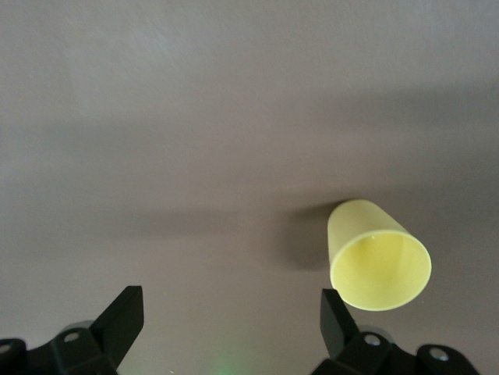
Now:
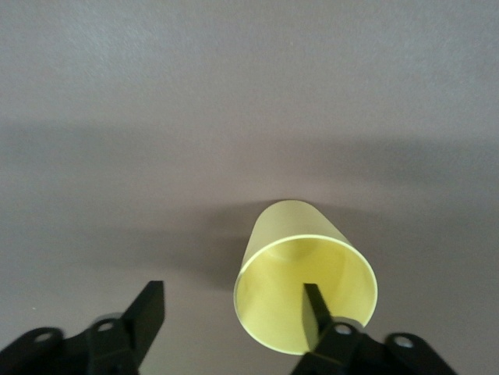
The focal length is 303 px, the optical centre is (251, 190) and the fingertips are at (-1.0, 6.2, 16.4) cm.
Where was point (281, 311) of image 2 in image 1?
[368, 291]
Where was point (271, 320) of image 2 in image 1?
[363, 298]
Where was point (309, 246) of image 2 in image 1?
[374, 240]
